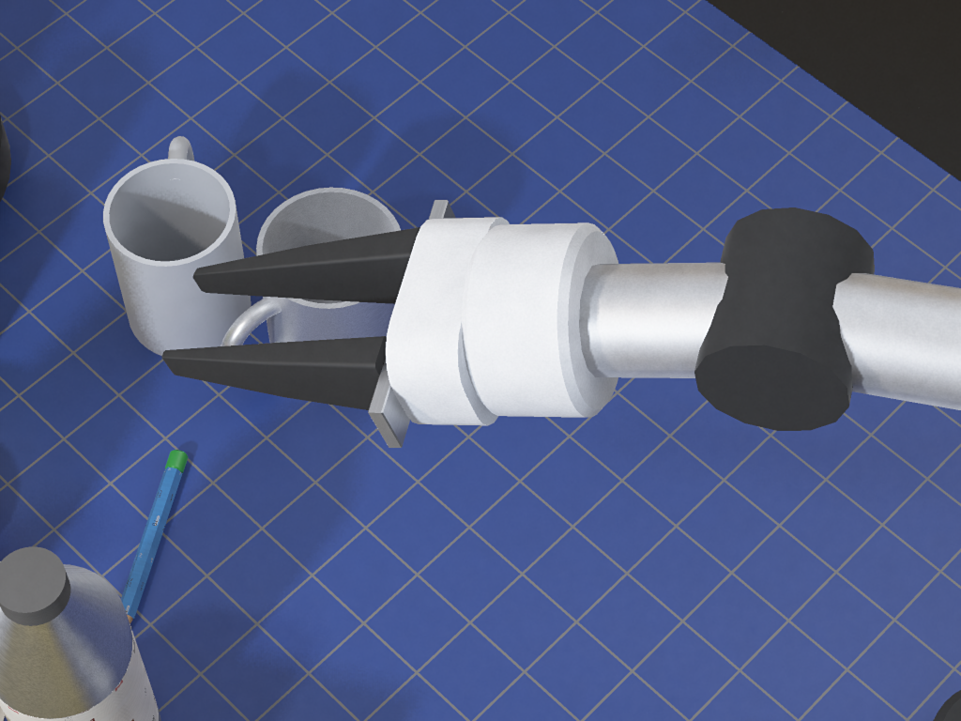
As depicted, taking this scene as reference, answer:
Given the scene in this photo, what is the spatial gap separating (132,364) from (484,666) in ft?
0.844

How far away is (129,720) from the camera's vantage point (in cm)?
92.6

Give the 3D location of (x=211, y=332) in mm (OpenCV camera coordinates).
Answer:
(-143, -15, 1086)

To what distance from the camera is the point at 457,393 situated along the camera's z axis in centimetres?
73.6

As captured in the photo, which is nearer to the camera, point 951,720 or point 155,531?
point 951,720

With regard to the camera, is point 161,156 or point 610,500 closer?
point 610,500

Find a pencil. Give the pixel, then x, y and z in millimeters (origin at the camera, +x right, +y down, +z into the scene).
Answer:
[153, 532], at (-166, 88, 1037)

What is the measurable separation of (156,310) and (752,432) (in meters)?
0.320

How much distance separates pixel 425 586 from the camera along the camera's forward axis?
3.389 ft

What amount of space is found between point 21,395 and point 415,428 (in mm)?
212

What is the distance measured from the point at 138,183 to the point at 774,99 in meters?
0.382

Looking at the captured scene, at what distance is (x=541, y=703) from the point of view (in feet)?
3.283

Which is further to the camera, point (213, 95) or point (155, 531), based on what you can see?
point (213, 95)

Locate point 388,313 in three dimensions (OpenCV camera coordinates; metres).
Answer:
(-0.047, -0.025, 1.057)

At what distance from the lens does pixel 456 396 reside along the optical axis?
73.7cm

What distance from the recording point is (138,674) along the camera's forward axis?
3.013ft

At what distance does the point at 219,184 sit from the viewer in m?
1.055

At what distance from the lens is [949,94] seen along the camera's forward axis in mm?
2061
